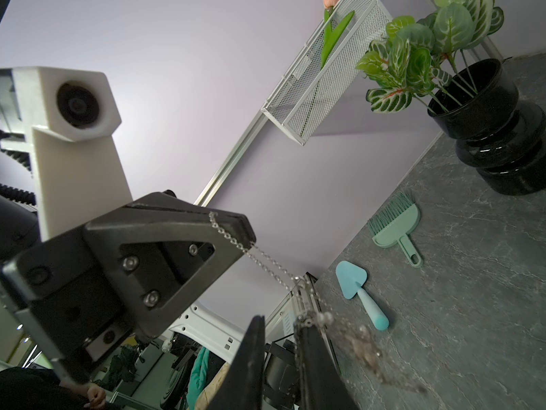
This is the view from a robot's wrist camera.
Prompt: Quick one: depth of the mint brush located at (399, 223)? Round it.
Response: 50 centimeters.

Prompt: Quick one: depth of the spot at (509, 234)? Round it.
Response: 32 centimeters.

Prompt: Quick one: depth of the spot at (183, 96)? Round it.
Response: 54 centimeters.

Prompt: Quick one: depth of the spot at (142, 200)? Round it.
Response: 14 centimeters.

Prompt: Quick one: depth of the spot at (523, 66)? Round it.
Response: 46 centimeters.

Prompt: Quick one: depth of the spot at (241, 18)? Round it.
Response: 50 centimeters.

